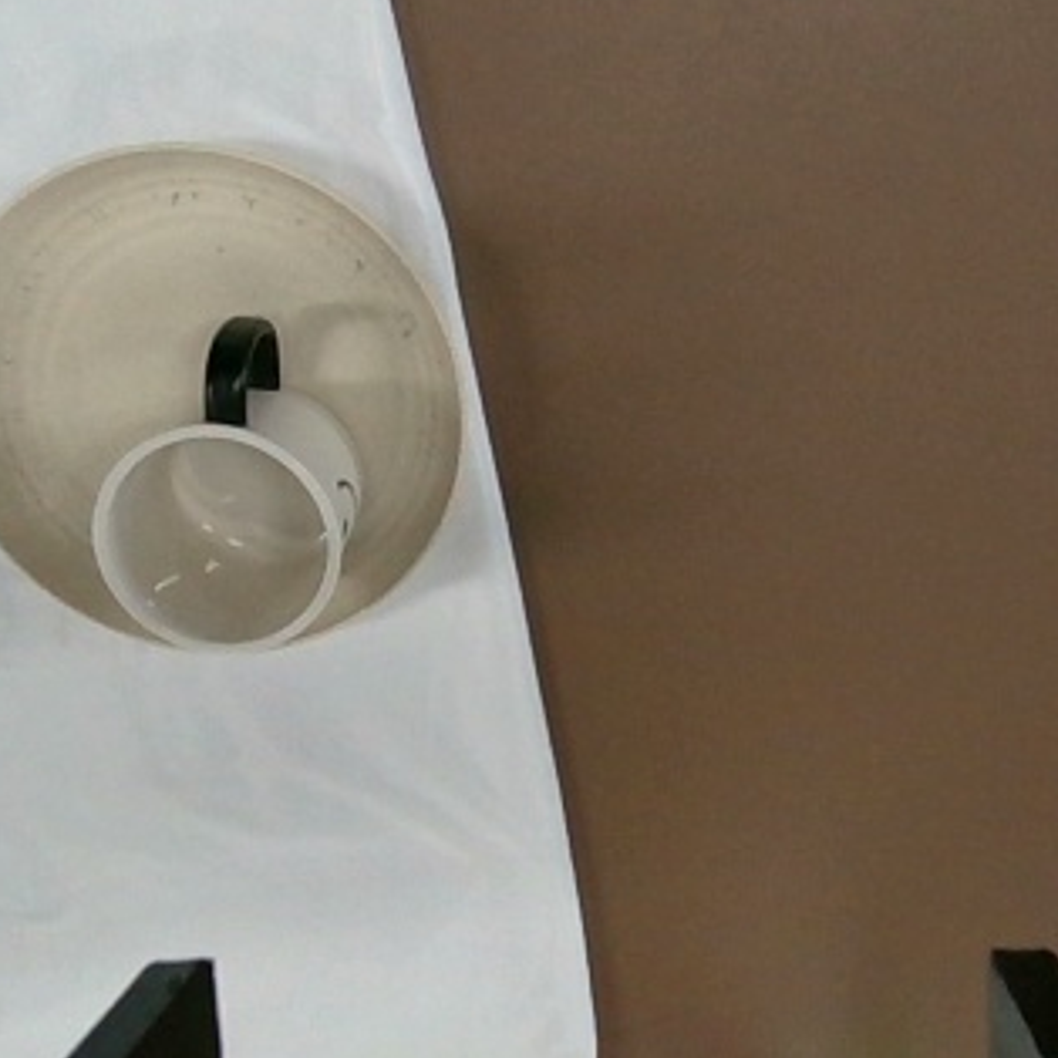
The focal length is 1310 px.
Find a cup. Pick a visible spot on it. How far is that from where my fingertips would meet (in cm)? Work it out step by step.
Where the fingertips would meet: pixel (606, 978), depth ≈ 16.4 cm
Cup: pixel (224, 517), depth ≈ 59.2 cm
Ahead = object depth - fingertip depth = 59.2 - 16.4 = 42.8 cm
Right of the fingertips ≈ -20.2 cm
Down from the fingertips ≈ -5.4 cm
Total distance = √(ahead² + right² + down²) = √(42.8² + (-20.2)² + (-5.4)²) = 47.6 cm
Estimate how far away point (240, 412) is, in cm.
50.7
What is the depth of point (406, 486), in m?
0.59
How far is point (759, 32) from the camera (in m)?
0.55
